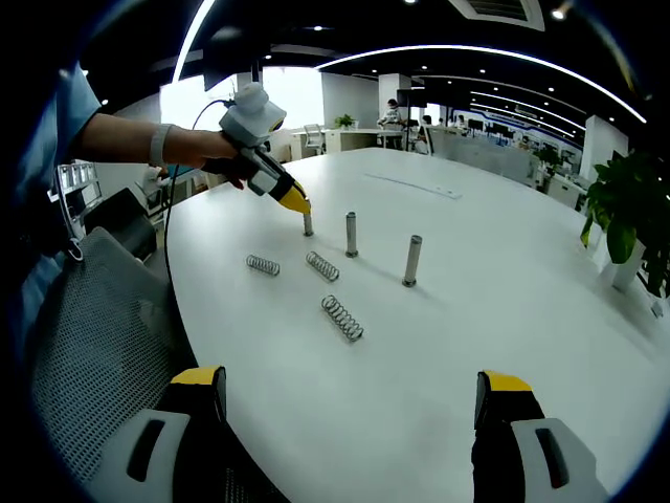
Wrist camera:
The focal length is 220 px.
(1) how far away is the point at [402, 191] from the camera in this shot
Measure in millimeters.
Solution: 503
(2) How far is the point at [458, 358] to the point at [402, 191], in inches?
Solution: 17
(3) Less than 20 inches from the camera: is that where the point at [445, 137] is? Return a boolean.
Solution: false
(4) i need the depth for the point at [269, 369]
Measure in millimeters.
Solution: 167
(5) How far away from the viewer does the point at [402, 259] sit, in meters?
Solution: 0.28
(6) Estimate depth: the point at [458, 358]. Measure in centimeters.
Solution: 17
